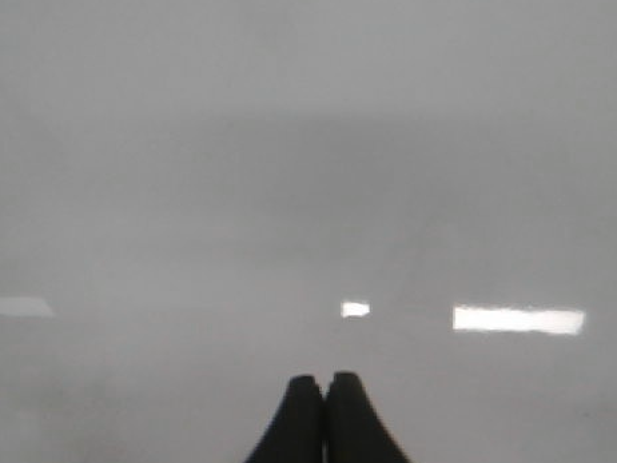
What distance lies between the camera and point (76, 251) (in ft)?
0.63

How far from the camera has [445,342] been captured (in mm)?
174

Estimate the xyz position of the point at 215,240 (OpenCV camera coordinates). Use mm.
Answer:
(-26, 3, 185)

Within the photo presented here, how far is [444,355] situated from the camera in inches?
6.86

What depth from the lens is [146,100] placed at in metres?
0.19

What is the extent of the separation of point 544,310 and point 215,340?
90mm

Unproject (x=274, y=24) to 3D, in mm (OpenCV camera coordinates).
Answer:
(-9, -57, 184)

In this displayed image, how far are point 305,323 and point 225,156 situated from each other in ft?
0.17

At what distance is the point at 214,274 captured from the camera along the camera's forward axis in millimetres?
185

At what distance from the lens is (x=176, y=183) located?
0.613 ft

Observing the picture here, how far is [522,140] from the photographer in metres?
0.17

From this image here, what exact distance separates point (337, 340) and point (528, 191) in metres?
0.07

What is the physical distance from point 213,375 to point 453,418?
0.07 meters

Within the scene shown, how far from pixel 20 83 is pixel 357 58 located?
9.8 cm

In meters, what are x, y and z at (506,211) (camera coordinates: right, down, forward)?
(0.052, -0.005, 0.172)

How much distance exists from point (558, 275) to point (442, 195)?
37mm

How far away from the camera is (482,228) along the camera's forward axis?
17.3cm

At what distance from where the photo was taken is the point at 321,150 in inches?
7.11
